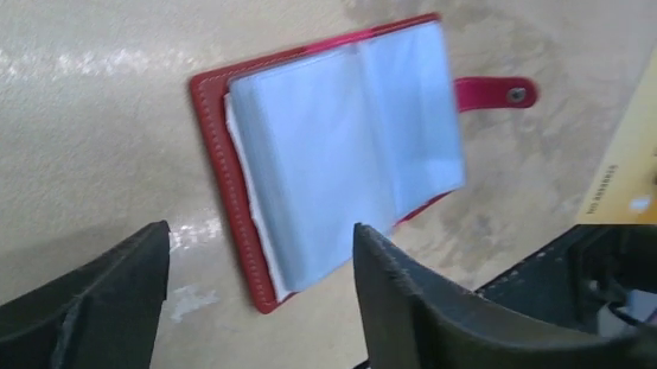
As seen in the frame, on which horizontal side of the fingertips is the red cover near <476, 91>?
right
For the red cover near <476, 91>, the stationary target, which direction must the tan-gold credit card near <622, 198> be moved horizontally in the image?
left
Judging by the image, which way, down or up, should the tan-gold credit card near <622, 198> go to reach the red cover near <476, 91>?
up
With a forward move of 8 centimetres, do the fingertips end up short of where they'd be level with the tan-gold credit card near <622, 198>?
nope
